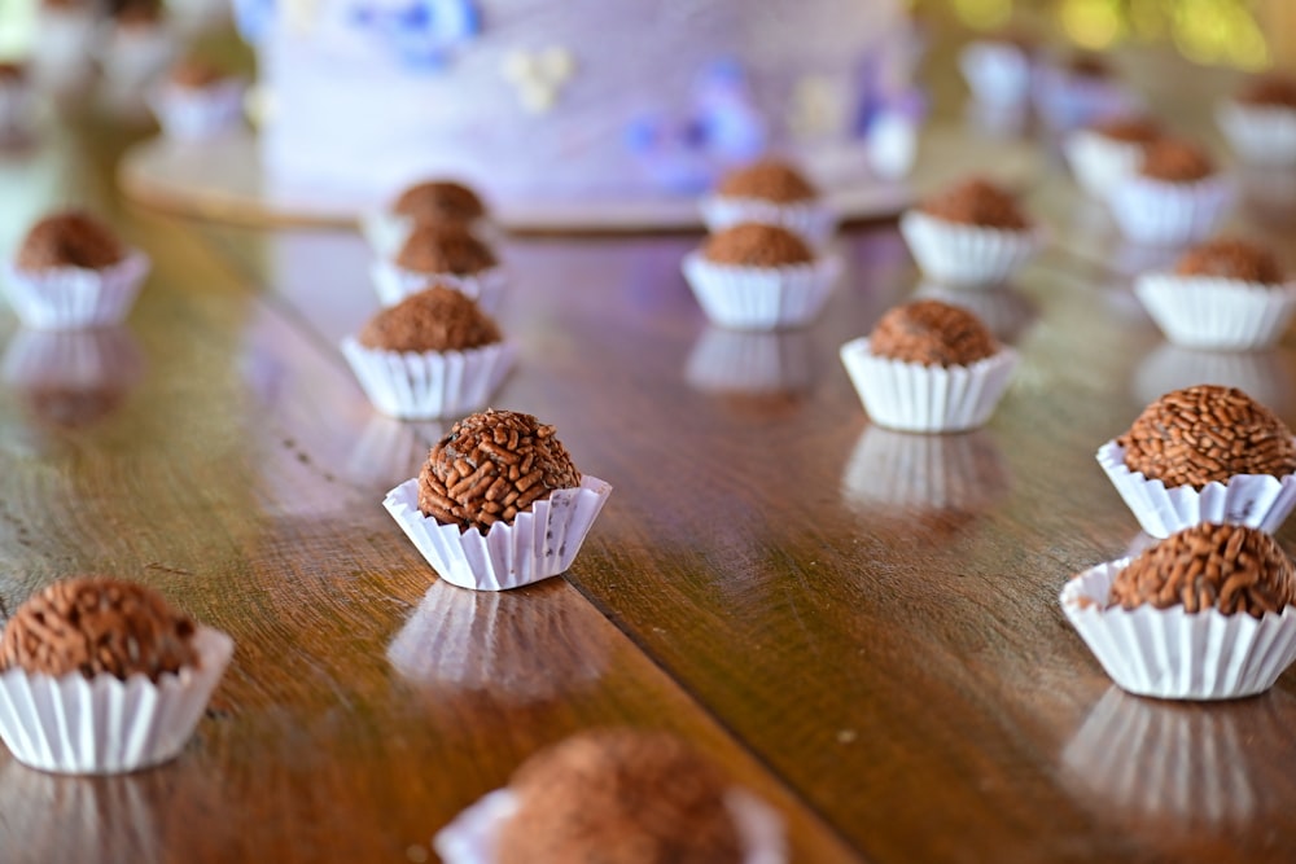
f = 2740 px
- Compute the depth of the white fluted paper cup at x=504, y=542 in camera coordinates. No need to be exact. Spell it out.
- Five hundred millimetres.
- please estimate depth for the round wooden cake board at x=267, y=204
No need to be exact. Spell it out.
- Eight hundred five millimetres.
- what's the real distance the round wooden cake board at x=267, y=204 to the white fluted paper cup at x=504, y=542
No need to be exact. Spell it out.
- Three hundred twenty-eight millimetres.
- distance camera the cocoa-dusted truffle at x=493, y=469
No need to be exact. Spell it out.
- Five hundred two millimetres.
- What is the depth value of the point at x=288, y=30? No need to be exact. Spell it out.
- Eight hundred ten millimetres.
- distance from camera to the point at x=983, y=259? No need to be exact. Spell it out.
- Seven hundred eighteen millimetres.
